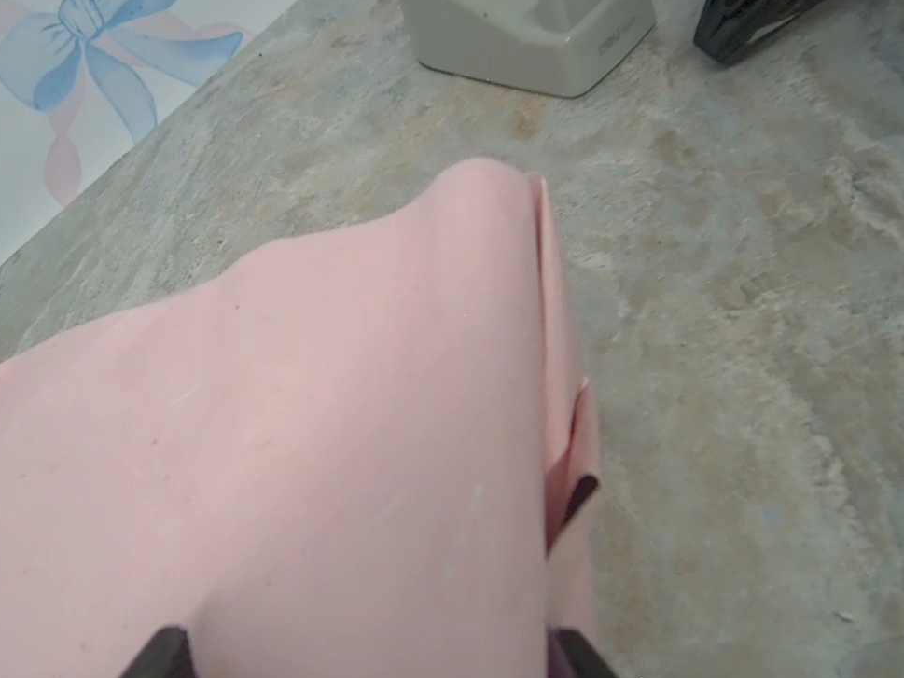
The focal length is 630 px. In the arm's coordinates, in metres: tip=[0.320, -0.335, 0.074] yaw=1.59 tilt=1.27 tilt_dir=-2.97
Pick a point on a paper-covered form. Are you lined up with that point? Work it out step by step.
Paper-covered form: at (218, 456)
Spot straight below the gripper: (377, 651)
Gap right in the picture ≈ -0.025 m
Gap up in the picture ≈ 0.030 m
Picture right, in the arm's axes = (cos(yaw), sin(yaw)) = (cos(1.59), sin(1.59)) = (-0.019, 1.000)
Picture up, in the arm's axes = (-sin(yaw), cos(yaw)) = (-1.000, -0.019)
Move = gap right × picture right + gap up × picture up = -0.025 × (-0.019, 1.000) + 0.030 × (-1.000, -0.019) = (-0.030, -0.026) m
Goal = tip + move = (0.320, -0.335) + (-0.030, -0.026) = (0.290, -0.361) m
Distance to move = √((-0.030)² + (-0.026)²) = 0.040 m
Lined up (within 0.02 m)? 0.040 ≥ 0.02, so no
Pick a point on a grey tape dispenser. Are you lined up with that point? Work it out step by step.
Grey tape dispenser: at (527, 3)
Spot straight below the gripper: (377, 651)
Gap right in the picture ≈ 0.054 m
Gap up in the picture ≈ 0.228 m
Picture right, in the arm's axes = (cos(yaw), sin(yaw)) = (cos(1.59), sin(1.59)) = (-0.019, 1.000)
Picture up, in the arm's axes = (-sin(yaw), cos(yaw)) = (-1.000, -0.019)
Move = gap right × picture right + gap up × picture up = 0.054 × (-0.019, 1.000) + 0.228 × (-1.000, -0.019) = (-0.229, 0.050) m
Goal = tip + move = (0.320, -0.335) + (-0.229, 0.050) = (0.091, -0.285) m
Distance to move = √((-0.229)² + 0.050²) = 0.234 m
Lined up (within 0.02 m)? 0.234 ≥ 0.02, so no
